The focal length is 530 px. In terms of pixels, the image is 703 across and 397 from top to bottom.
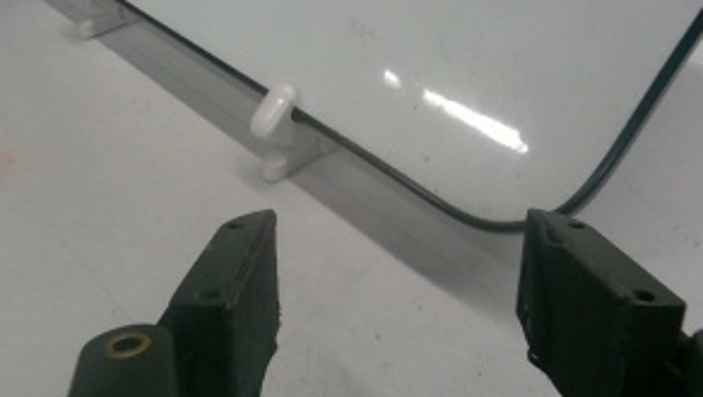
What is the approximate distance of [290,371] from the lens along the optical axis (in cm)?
16.2

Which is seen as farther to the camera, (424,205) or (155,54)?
(155,54)

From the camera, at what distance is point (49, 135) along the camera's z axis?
0.800 ft

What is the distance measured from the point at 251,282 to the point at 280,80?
0.142 m

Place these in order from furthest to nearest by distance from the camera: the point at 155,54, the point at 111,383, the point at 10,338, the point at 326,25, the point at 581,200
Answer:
the point at 155,54 → the point at 326,25 → the point at 10,338 → the point at 581,200 → the point at 111,383

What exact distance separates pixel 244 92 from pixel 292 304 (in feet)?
0.417

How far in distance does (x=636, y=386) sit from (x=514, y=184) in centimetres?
9.5

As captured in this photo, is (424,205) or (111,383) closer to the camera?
(111,383)

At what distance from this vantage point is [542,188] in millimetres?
156

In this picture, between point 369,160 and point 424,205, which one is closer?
point 369,160

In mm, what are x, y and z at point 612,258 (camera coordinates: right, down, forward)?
(40, 9, 80)

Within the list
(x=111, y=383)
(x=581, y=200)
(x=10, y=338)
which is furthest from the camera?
(x=10, y=338)

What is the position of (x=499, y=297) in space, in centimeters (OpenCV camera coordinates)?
(5.1, 3.4, 18.0)

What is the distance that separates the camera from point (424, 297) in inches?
7.10

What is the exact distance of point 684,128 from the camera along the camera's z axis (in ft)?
0.787

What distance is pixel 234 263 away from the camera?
81mm

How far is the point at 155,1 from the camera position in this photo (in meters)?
0.256

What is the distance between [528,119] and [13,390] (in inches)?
7.10

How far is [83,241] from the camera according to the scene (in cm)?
20.0

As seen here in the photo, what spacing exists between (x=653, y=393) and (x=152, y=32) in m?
0.309

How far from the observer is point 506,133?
0.164 metres

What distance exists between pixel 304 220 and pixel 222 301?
0.135 m

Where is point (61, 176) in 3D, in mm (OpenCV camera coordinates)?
(-125, -9, 225)
